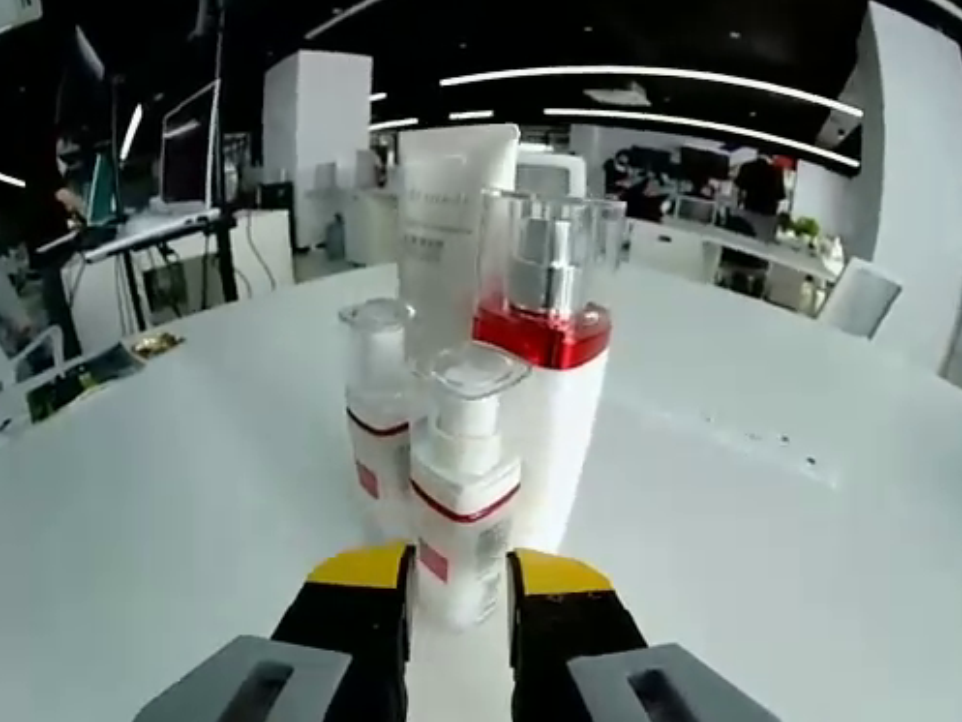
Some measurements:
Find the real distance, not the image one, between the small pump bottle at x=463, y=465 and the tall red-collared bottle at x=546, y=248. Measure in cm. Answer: 6.3
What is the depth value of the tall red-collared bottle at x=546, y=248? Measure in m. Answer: 0.107
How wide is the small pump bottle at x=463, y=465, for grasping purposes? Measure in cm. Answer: 3.1
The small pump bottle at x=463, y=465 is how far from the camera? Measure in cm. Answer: 10.7
